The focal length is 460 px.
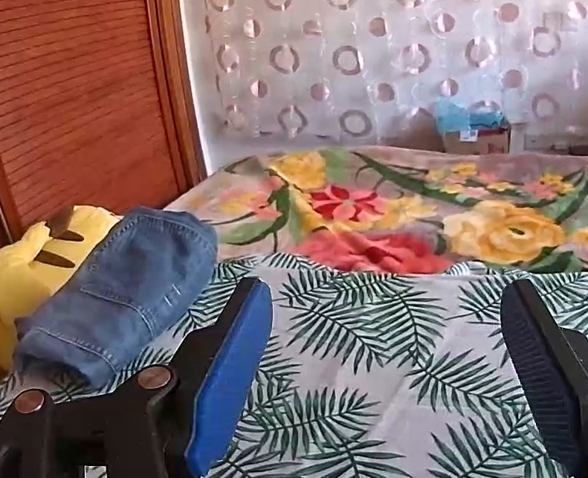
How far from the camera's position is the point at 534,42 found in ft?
5.696

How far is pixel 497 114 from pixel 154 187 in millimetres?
1536

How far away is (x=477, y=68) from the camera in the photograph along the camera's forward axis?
6.205 feet

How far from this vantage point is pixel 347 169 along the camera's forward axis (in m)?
1.466

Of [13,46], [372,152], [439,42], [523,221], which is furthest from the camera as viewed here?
[439,42]

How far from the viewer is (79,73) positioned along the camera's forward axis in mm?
945

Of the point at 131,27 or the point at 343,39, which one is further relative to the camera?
the point at 343,39

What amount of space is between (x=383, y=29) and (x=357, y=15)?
0.137m

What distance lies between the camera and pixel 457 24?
5.951 feet

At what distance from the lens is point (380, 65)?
2.008 m

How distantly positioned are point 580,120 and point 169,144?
1819mm

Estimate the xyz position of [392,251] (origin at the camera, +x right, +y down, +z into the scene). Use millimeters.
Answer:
(233, 32, 1073)

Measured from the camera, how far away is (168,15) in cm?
125.2

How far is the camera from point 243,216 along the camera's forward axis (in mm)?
1263

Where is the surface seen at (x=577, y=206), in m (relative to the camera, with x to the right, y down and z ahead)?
(0.767, -0.071, 1.080)

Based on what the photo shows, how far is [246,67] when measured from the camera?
2196 mm

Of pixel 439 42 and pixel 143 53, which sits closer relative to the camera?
pixel 143 53

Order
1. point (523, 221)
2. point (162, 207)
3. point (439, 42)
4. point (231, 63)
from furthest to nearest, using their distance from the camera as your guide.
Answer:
point (231, 63)
point (439, 42)
point (162, 207)
point (523, 221)

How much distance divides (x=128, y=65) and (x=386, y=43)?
1288 millimetres

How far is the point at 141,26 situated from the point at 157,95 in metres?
0.208

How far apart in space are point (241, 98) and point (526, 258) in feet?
5.730

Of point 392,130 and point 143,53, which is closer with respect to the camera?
point 143,53

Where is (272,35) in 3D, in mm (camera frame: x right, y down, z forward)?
(-132, -975, 2076)
